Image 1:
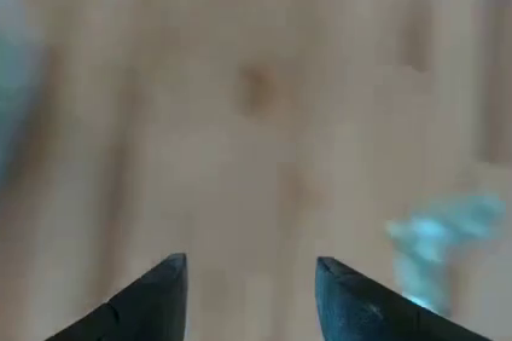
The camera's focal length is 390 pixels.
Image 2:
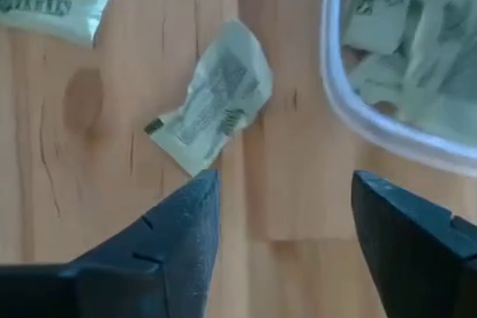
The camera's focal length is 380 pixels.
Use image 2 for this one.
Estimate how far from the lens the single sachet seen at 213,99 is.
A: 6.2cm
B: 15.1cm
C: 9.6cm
B
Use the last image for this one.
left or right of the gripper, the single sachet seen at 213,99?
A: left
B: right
A
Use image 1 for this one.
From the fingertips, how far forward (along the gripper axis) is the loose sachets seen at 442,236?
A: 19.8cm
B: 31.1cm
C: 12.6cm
C
